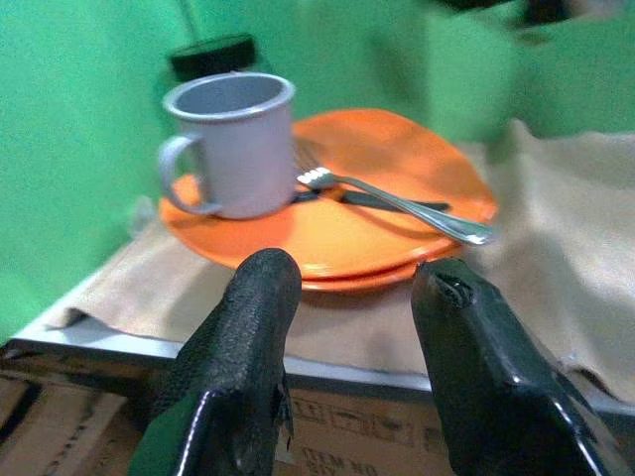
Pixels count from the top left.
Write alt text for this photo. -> A gripper faces a stack of orange plates with a mug and cutlery on top.
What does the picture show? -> Two black gripper fingers reach toward orange plates holding a grey mug, a fork and a dark-handled utensil, on a tan covering in front of a green backdrop.
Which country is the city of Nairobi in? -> Kenya
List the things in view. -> In view are orange plates, a grey mug, a fork, a dark-handled utensil, a dark-lidded container, a tan covering, a green backdrop, cardboard with printing and two black gripper fingers.
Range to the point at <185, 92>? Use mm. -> The camera is 276 millimetres from the point at <185, 92>.
